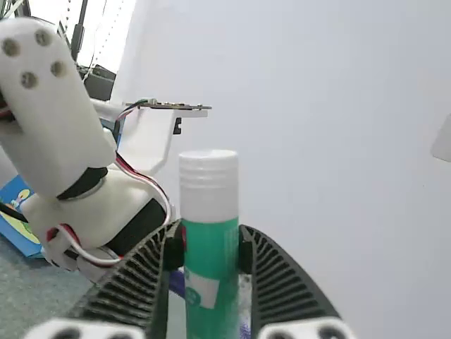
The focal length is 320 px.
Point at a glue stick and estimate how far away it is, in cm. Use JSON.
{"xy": [208, 205], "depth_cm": 11.2}
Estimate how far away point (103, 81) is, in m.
0.78
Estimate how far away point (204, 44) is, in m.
0.58
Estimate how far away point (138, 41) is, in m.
0.66
